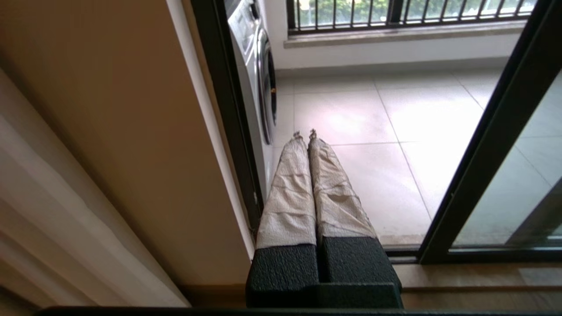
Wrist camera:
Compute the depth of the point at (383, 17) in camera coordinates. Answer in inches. Looks like 79.7 in.
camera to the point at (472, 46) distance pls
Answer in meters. 2.011 m, roughly.
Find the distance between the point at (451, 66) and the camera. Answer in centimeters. It's 210.6 cm away.
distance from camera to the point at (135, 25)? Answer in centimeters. The point at (135, 25) sits about 40.0 cm away.
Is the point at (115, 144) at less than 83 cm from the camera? yes
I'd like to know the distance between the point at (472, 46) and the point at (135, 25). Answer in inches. roughly 91.2 in
